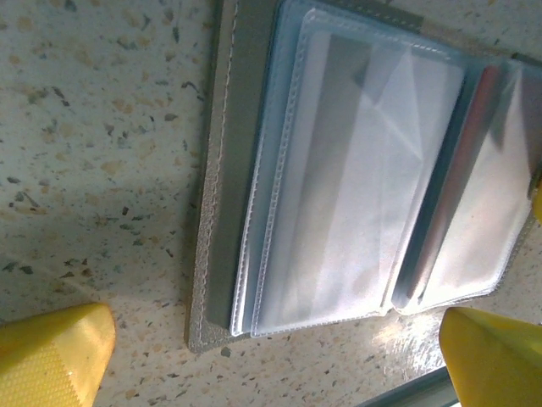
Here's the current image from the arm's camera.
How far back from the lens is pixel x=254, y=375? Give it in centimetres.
12.5 centimetres
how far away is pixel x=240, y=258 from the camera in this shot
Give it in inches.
3.7 inches
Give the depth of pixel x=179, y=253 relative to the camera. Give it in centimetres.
9.5 centimetres
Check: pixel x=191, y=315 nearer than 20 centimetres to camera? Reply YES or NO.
YES
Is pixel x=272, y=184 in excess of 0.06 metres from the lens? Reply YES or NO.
YES
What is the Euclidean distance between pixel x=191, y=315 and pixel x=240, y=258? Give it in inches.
1.0 inches
